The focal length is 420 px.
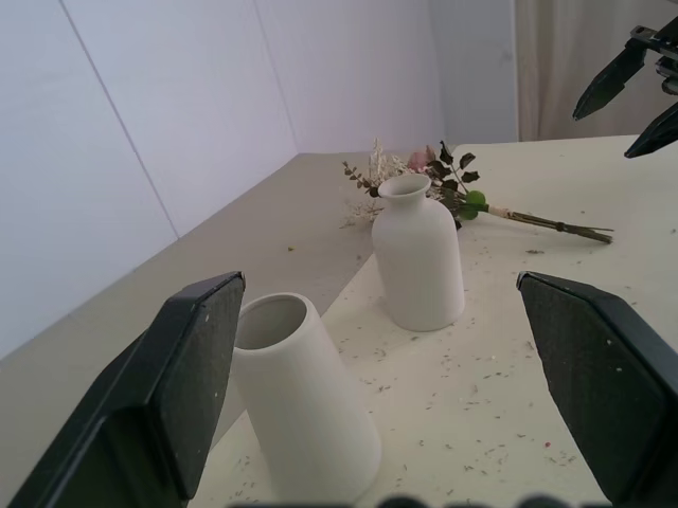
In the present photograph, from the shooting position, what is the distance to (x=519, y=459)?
10.79 inches

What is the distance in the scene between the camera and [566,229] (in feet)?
1.506

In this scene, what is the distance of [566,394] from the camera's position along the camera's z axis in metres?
0.085

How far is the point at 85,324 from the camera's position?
579mm

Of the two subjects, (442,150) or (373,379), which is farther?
(442,150)

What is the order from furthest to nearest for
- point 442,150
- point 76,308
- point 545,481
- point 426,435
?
point 76,308 → point 442,150 → point 426,435 → point 545,481

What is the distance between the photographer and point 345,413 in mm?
261

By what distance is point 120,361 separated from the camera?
64 millimetres

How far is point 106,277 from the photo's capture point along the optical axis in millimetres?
654

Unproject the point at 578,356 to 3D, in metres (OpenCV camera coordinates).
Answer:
(0.046, 0.019, 0.079)

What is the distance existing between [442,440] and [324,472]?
0.307 feet

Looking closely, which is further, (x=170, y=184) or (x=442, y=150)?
(x=170, y=184)

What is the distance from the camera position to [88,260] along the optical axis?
62.8cm

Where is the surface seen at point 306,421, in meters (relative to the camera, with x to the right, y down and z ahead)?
(-0.019, 0.095, 0.241)

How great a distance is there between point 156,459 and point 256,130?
908 millimetres

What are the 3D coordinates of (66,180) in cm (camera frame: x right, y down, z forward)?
(-39.8, -11.4, 59.6)

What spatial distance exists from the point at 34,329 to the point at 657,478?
703 mm

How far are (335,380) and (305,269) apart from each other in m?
0.309

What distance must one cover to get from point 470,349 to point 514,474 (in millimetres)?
116

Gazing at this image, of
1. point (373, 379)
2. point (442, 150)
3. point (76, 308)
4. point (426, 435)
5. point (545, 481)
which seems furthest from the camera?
point (76, 308)

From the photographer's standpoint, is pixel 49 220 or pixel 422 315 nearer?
pixel 422 315

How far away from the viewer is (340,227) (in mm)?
633

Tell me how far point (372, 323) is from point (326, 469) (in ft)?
0.619
